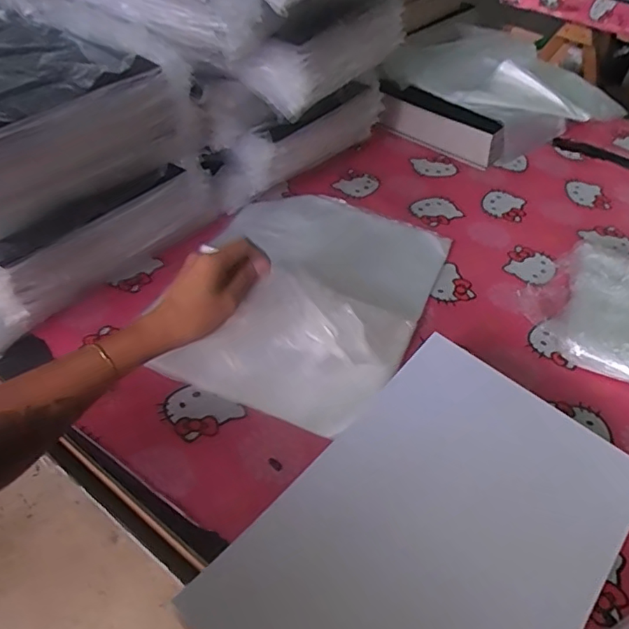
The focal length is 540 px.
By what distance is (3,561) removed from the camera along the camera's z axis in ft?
4.35

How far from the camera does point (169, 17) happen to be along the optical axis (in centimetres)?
71.0

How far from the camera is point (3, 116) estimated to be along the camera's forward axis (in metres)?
0.50

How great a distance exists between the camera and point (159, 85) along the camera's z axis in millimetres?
604

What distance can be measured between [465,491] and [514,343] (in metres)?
0.29

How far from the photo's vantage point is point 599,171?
41.12 inches

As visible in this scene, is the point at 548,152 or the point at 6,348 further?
the point at 548,152

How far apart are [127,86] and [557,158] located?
842 millimetres

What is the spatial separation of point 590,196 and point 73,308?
34.46 inches

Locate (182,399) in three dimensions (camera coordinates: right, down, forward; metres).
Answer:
(-0.149, 0.096, 0.607)

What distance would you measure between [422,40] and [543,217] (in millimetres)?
526

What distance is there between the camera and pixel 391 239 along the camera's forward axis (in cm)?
82.7

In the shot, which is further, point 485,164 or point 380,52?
point 485,164

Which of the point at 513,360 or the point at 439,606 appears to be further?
the point at 513,360

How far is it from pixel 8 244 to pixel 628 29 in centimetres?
232.1

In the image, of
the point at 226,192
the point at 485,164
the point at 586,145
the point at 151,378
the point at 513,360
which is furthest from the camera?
the point at 586,145

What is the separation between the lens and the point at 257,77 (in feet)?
2.44

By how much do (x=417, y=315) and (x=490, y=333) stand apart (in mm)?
101

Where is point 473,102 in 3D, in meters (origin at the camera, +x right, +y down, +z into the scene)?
(0.305, -0.406, 1.057)

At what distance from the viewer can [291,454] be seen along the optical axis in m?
0.56

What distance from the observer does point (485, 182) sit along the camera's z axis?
98.8 cm

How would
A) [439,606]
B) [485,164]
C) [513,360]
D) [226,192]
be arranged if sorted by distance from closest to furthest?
1. [439,606]
2. [513,360]
3. [226,192]
4. [485,164]

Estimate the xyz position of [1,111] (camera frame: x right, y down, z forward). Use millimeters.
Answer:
(-289, -187, 508)
